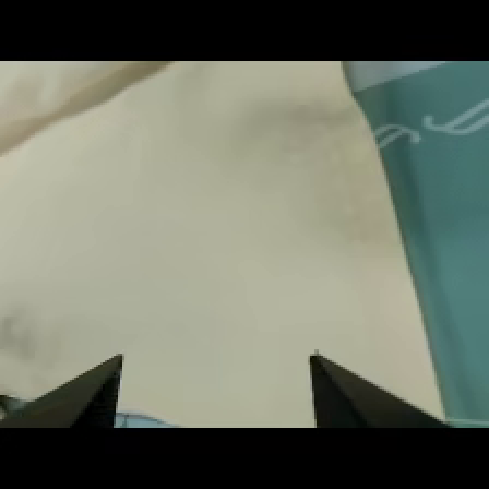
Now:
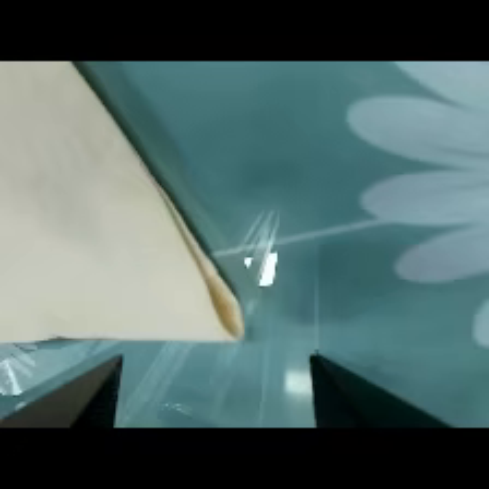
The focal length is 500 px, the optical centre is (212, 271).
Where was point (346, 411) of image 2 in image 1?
on the gripper
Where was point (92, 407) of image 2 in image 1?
on the gripper
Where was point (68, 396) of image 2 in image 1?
on the gripper
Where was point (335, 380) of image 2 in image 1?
on the gripper
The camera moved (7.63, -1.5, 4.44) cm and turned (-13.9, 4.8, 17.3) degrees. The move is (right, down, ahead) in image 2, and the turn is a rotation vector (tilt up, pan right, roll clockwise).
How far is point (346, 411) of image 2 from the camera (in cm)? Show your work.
Same point in image 1: it moves with the camera, so can't triangulate
Depth by eye ≈ 16.0 cm
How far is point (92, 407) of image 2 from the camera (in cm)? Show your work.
Same point in image 1: it moves with the camera, so can't triangulate
Depth by eye ≈ 15.8 cm
